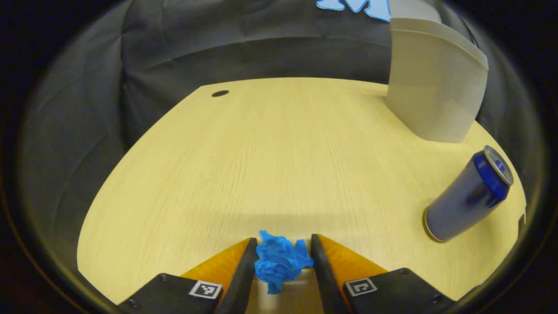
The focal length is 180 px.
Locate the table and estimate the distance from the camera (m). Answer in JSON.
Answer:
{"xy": [270, 144], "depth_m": 0.269}

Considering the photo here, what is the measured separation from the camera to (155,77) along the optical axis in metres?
0.601

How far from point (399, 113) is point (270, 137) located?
12.37 inches

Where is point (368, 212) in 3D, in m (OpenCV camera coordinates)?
(0.099, 0.069, 0.165)

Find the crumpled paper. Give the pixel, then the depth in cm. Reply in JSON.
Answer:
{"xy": [281, 261], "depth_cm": 10.9}

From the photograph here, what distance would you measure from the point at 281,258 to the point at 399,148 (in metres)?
0.269

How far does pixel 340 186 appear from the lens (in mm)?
198

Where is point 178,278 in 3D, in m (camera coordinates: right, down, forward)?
(-0.056, 0.074, 0.060)

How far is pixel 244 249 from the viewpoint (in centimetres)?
11.8

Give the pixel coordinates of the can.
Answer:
(469, 195)

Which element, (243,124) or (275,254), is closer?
(275,254)

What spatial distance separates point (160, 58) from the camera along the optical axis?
0.537 m

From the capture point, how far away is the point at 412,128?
0.289 m

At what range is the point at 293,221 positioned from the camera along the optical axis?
166 mm

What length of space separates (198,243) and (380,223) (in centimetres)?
19.6

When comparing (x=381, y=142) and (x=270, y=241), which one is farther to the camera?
(x=381, y=142)

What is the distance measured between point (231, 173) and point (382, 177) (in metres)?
0.203

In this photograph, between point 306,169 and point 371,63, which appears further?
point 371,63

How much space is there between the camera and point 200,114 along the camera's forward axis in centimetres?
37.3

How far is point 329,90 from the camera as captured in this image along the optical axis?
0.460 meters
